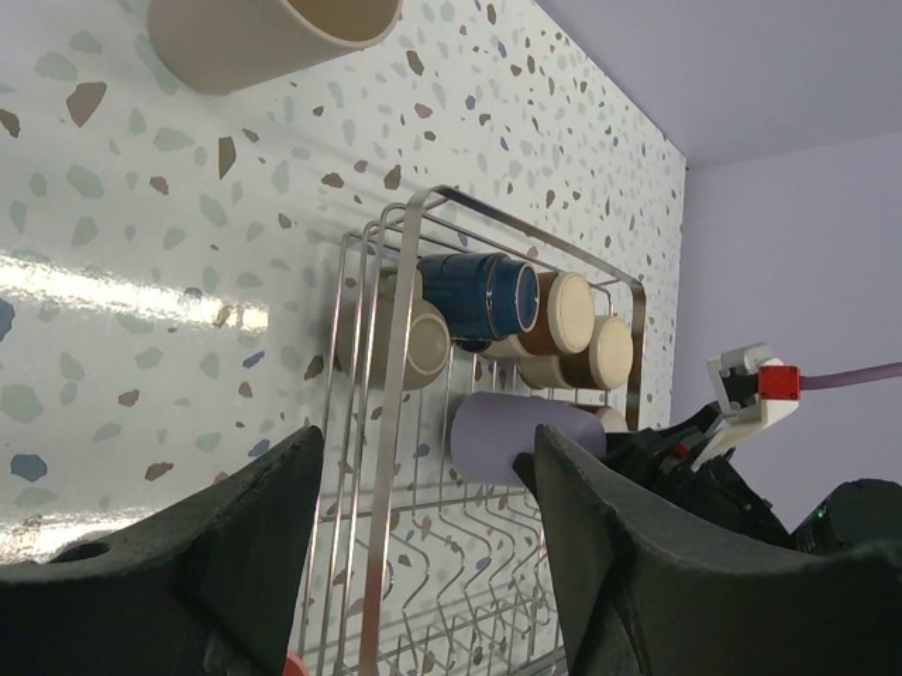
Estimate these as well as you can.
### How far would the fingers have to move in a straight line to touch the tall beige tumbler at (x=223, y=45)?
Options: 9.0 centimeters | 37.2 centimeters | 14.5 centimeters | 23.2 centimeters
23.2 centimeters

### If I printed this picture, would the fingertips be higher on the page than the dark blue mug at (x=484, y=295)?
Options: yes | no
no

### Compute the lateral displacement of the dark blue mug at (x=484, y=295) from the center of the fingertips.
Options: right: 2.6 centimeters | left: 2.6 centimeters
right: 2.6 centimeters

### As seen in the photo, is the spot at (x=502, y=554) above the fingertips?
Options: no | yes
no

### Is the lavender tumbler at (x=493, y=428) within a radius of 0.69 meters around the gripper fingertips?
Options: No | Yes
Yes

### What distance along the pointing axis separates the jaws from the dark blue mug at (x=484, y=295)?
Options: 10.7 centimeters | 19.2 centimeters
19.2 centimeters

